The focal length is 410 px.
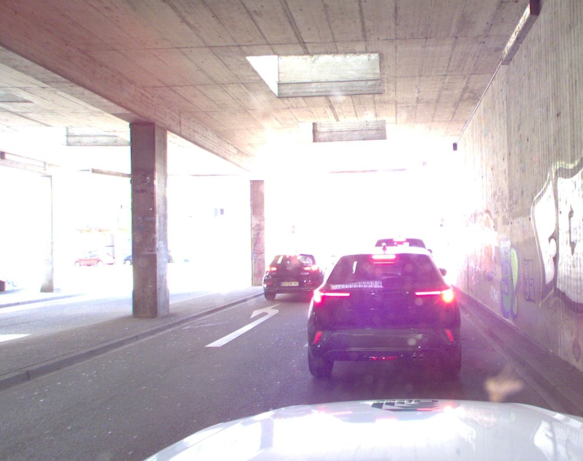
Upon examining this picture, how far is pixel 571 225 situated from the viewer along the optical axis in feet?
13.4

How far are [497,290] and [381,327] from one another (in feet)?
15.3

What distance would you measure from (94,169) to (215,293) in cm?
874

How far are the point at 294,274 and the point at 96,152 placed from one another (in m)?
8.37

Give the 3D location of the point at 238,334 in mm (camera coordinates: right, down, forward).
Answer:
(-836, 1830, 7700)

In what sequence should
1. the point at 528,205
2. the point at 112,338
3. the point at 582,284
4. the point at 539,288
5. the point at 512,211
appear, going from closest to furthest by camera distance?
the point at 582,284 → the point at 539,288 → the point at 528,205 → the point at 512,211 → the point at 112,338

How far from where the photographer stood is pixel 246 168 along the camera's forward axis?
14759 mm

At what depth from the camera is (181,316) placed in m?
9.59

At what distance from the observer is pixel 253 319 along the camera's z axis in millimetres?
9175

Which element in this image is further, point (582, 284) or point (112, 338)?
point (112, 338)

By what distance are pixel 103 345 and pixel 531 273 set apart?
658 cm

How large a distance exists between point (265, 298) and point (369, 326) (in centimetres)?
891

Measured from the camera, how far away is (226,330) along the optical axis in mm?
8005

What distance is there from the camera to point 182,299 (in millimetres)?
13657

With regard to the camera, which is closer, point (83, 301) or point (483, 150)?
point (483, 150)

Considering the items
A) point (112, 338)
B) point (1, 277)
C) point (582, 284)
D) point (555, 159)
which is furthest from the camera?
point (1, 277)

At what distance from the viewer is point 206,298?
42.2 feet

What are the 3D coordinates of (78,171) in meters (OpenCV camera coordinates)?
(-8.25, -2.34, 19.81)

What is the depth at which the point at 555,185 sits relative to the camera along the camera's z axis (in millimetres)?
4528

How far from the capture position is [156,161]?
31.7ft

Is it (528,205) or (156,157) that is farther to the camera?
(156,157)

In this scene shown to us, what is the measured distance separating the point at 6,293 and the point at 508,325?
18.5m

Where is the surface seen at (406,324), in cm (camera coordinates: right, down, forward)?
(123, 100, 418)
